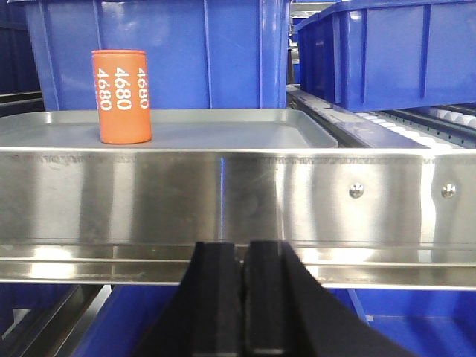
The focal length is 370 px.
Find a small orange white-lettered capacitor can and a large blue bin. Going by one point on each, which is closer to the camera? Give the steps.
Small orange white-lettered capacitor can: at (121, 79), depth ≈ 31.7 cm
Large blue bin: at (18, 77), depth ≈ 81.9 cm
Comparison: 31.7 < 81.9
Closer: small orange white-lettered capacitor can
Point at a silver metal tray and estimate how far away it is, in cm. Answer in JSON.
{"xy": [201, 128], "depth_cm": 43.1}
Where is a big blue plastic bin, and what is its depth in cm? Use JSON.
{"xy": [374, 55], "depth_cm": 59.9}
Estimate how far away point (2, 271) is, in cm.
25.4
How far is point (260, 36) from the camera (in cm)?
46.0
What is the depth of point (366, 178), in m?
0.230
